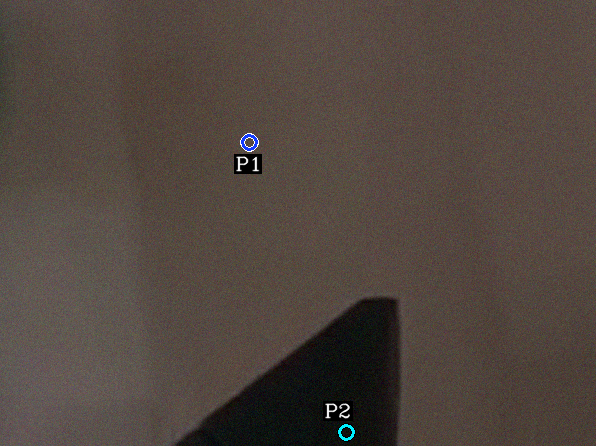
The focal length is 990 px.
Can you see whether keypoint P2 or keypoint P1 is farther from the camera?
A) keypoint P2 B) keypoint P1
B
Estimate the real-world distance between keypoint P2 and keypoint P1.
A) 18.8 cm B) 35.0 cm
A
